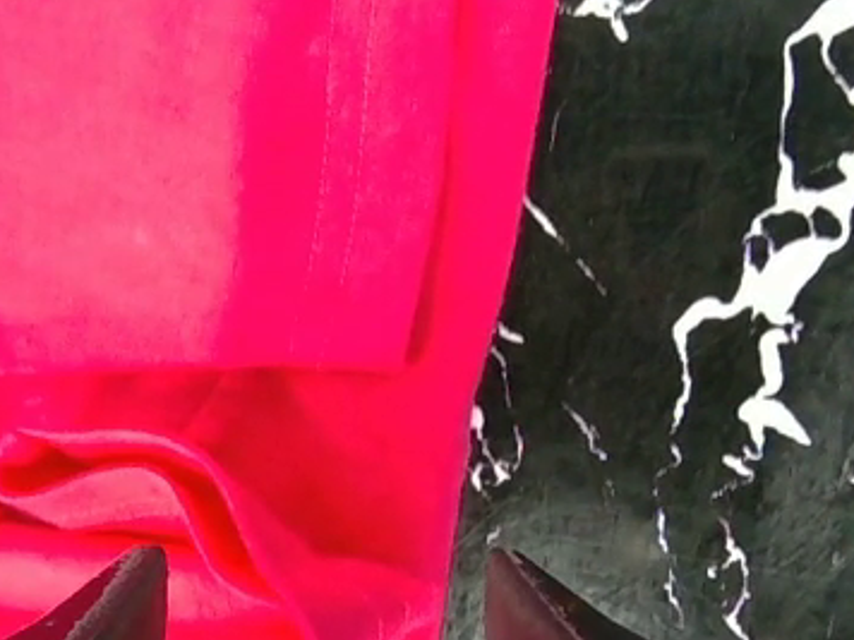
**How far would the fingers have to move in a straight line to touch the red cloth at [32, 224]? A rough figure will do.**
around 10 cm

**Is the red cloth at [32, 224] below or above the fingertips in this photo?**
above

